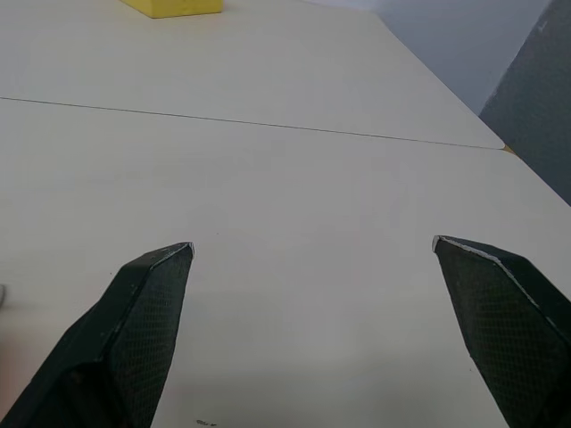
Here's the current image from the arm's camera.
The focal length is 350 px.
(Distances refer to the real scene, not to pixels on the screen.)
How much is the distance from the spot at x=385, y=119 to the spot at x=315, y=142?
8.7 cm
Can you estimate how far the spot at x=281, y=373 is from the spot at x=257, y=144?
15.4 cm
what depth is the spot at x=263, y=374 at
10.6 cm
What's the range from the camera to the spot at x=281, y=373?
10.9 cm
